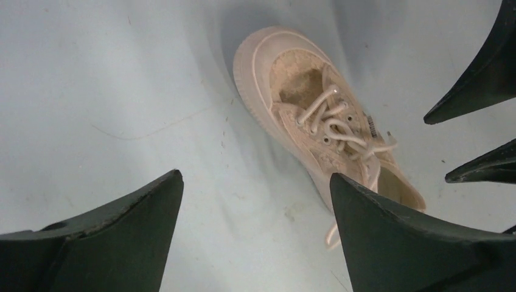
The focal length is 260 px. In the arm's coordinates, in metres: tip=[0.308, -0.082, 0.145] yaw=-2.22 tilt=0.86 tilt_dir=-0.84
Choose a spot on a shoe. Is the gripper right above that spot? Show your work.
Shoe: pixel (303, 106)
Where the gripper would land: (229, 157)
Error right in the image ≈ 0.067 m
Error up in the image ≈ 0.052 m
Image right, in the arm's axes = (cos(yaw), sin(yaw)) = (cos(-2.22), sin(-2.22)) = (-0.605, -0.797)
Image up, in the arm's axes = (-sin(yaw), cos(yaw)) = (0.797, -0.605)
Move = error right · image right + error up · image up = 0.067 · (-0.605, -0.797) + 0.052 · (0.797, -0.605) = (0.001, -0.085) m
Goal = tip + move = (0.308, -0.082) + (0.001, -0.085) = (0.309, -0.167) m
Length of the move = √(0.001² + (-0.085)²) = 0.085 m
Lined up (within 0.02 m)? 0.085 ≥ 0.02, so no
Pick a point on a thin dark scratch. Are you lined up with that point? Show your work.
Thin dark scratch: pixel (174, 123)
Where the gripper would land: (229, 157)
Error right in the image ≈ -0.056 m
Error up in the image ≈ 0.038 m
Image right, in the arm's axes = (cos(yaw), sin(yaw)) = (cos(-2.22), sin(-2.22)) = (-0.605, -0.797)
Image up, in the arm's axes = (-sin(yaw), cos(yaw)) = (0.797, -0.605)
Move = error right · image right + error up · image up = -0.056 · (-0.605, -0.797) + 0.038 · (0.797, -0.605) = (0.064, 0.022) m
Goal = tip + move = (0.308, -0.082) + (0.064, 0.022) = (0.372, -0.060) m
Length of the move = √(0.064² + 0.022²) = 0.068 m
Lined up (within 0.02 m)? 0.068 ≥ 0.02, so no
